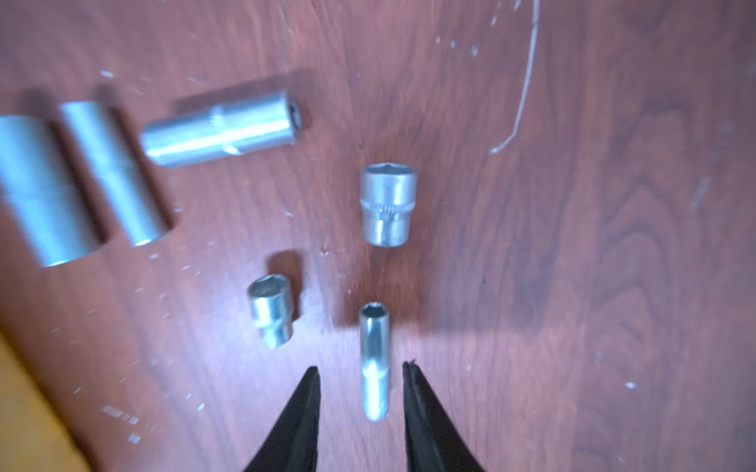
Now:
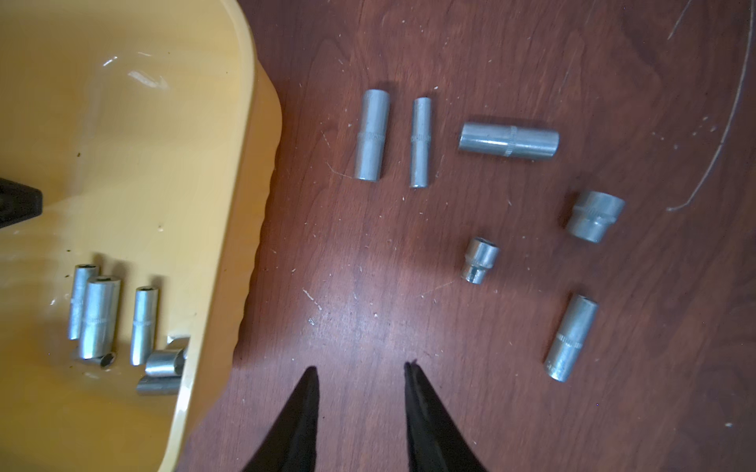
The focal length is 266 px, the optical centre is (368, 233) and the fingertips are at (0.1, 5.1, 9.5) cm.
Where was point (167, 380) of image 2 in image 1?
out of view
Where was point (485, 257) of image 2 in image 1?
[265, 314]
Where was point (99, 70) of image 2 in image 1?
out of view
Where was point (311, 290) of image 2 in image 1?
[113, 404]
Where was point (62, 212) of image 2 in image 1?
out of view
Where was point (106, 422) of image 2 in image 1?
out of view
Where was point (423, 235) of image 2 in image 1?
[203, 294]
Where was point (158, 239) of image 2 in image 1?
out of view
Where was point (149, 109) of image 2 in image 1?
out of view
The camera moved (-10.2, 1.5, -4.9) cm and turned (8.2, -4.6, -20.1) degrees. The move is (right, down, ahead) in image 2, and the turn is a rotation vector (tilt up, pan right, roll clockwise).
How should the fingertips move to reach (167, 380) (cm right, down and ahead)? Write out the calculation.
In image 1: out of view, so can't triangulate
Depth: about 18.5 cm
Right of the camera: about -14.0 cm
Down from the camera: about 9.7 cm
From the fingertips = (right, down, depth) - fingertips = (-14.0, 9.7, 18.5) - (0.1, 5.1, 9.5) = (-14.1, 4.6, 9.0) cm
Between the fingers? no
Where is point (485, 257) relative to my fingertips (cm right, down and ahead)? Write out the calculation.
In image 1: (265, 314)
Lens distortion: small
Corrected for the turn = (265, 314) rotated by (-8.2, 4.6, 20.1) degrees = (256, 315)
Disparity in x = 256 - 485 = -229 px
Pixels from centre = 256 - 368 = -112 px
Depth = (focal length * move right - pixels from centre * move ahead) / disparity = (266 * (-10.2) - (-112) * (-4.9)) / (-229) = (-2713.2 - 548.8) / (-229) = -3262 / (-229) = 14.2 cm
Right of the camera = (x - centre x) * depth / focal length = (485 - 368) * 14.2 / 266 = 6.2 cm
Down from the camera = (y - centre y) * depth / focal length = (257 - 233) * 14.2 / 266 = 1.3 cm
From the fingertips = (right, down, depth) - fingertips = (6.2, 1.3, 14.2) - (0.1, 5.1, 9.5) = (6.1, -3.8, 4.7) cm
Between the fingers? no
